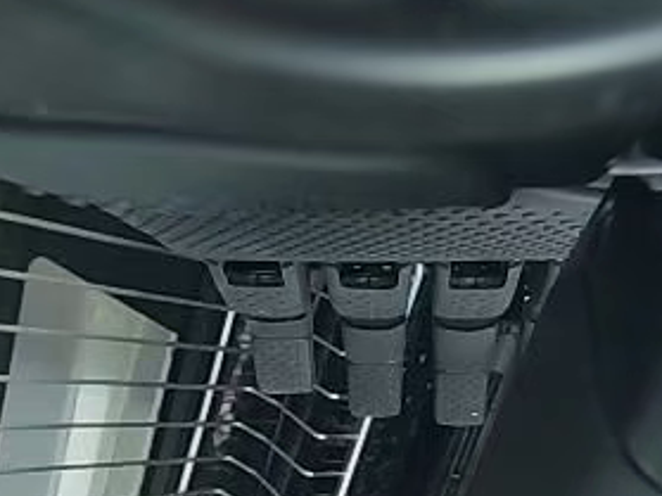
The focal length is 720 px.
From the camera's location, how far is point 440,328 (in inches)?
6.36

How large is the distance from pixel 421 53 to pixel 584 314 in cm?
2.3

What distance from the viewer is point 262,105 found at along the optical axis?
0.191 ft

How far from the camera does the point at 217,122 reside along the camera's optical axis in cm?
6.0

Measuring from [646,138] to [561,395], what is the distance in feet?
0.070

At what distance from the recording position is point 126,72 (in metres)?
0.058

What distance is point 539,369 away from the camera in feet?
0.189

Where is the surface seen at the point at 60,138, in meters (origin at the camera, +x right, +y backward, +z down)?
(-0.021, -0.064, -0.008)

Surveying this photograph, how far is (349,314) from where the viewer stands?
0.534ft

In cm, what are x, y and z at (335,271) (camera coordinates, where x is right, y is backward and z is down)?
(0.1, -15.0, 0.5)

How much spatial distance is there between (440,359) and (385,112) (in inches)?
4.73

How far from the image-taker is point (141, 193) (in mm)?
70

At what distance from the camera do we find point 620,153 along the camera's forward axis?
59 millimetres

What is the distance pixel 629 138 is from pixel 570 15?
0.012 metres

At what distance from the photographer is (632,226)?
5.5cm

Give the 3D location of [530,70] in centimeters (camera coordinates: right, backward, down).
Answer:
(1.4, -5.3, -1.2)
